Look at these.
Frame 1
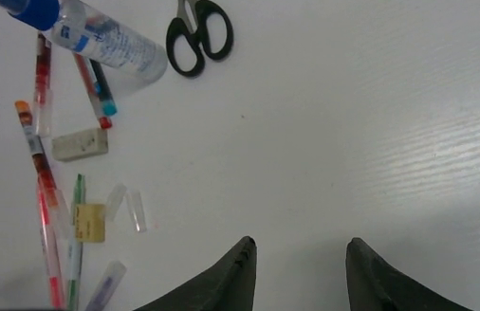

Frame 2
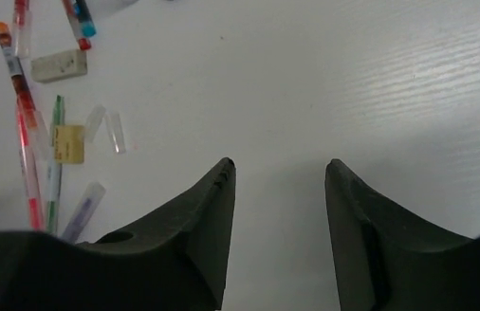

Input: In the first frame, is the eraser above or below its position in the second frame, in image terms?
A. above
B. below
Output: B
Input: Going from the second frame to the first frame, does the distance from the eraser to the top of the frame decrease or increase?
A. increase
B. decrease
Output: A
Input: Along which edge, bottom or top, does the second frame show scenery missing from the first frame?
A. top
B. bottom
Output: B
